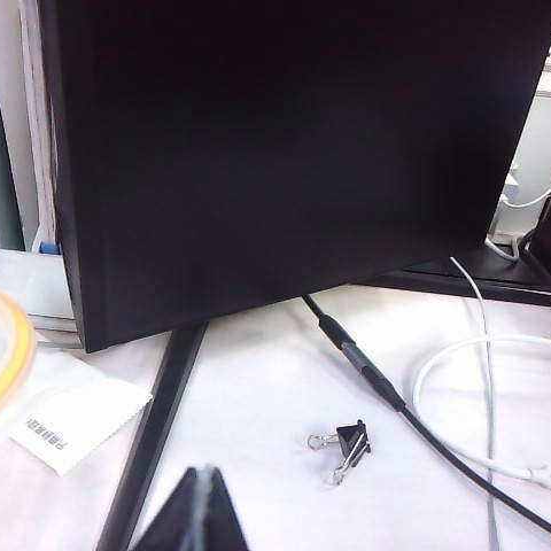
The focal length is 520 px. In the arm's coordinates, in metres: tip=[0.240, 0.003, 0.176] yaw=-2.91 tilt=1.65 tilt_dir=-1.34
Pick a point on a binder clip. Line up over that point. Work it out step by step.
Binder clip: at (341, 441)
Spot straight below the gripper: below the picture
Offset right in the picture ~ 0.072 m
Offset up in the picture ~ 0.165 m
Picture right, in the arm's axes = (cos(yaw), sin(yaw)) = (cos(-2.91), sin(-2.91)) = (-0.973, -0.230)
Picture up, in the arm's axes = (-sin(yaw), cos(yaw)) = (0.230, -0.973)
Move = offset right * picture right + offset up * picture up = 0.072 * (-0.973, -0.230) + 0.165 * (0.230, -0.973) = (-0.032, -0.177) m
New position = tip + move = (0.240, 0.003) + (-0.032, -0.177) = (0.208, -0.174) m
Length of the move = sqrt((-0.032)**2 + (-0.177)**2) = 0.180 m
Lined up to begin with (within 0.02 m)? 0.180 >= 0.02, so no
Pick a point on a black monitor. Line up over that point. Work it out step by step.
Black monitor: at (293, 150)
Spot straight below the gripper: below the picture
Offset right in the picture ~ 0.029 m
Offset up in the picture ~ 0.243 m
Picture right, in the arm's axes = (cos(yaw), sin(yaw)) = (cos(-2.91), sin(-2.91)) = (-0.973, -0.230)
Picture up, in the arm's axes = (-sin(yaw), cos(yaw)) = (0.230, -0.973)
Move = offset right * picture right + offset up * picture up = 0.029 * (-0.973, -0.230) + 0.243 * (0.230, -0.973) = (0.028, -0.243) m
New position = tip + move = (0.240, 0.003) + (0.028, -0.243) = (0.268, -0.240) m
Length of the move = sqrt(0.028**2 + (-0.243)**2) = 0.245 m
Lined up to begin with (within 0.02 m)? 0.245 >= 0.02, so no
